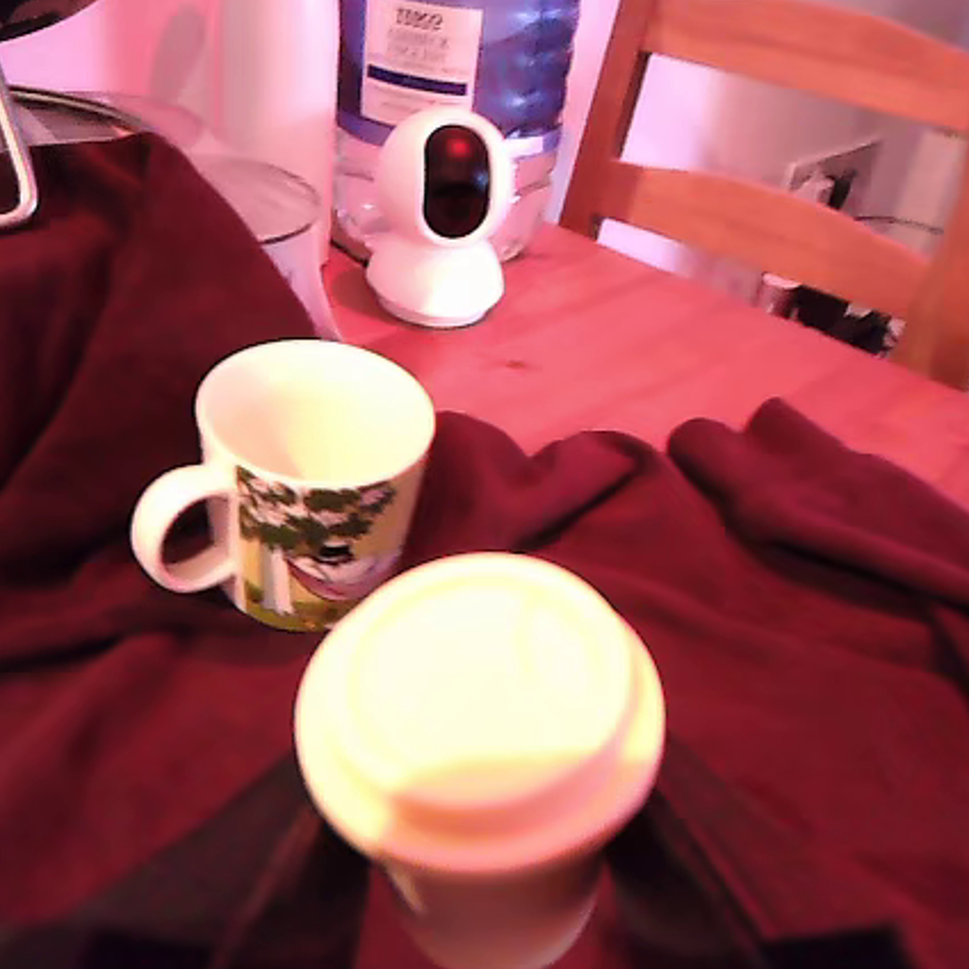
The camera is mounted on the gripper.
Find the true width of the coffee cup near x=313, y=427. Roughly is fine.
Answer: Somewhere near 8 cm.
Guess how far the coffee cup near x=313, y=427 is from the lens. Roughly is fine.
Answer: Around 39 cm.
